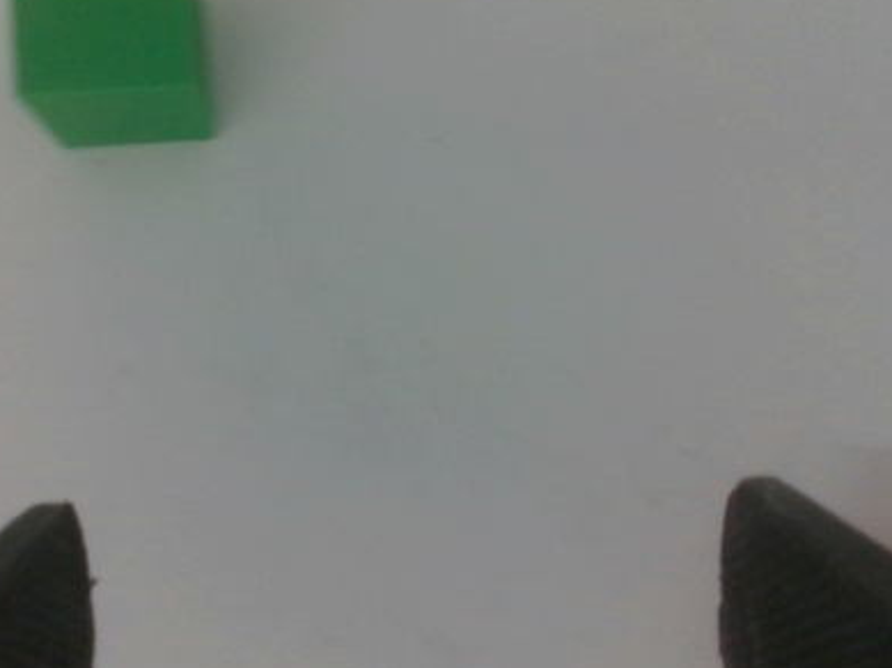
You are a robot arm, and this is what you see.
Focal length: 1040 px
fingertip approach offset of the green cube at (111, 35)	21.7 cm.
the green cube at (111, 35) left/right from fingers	8.4 cm to the left.
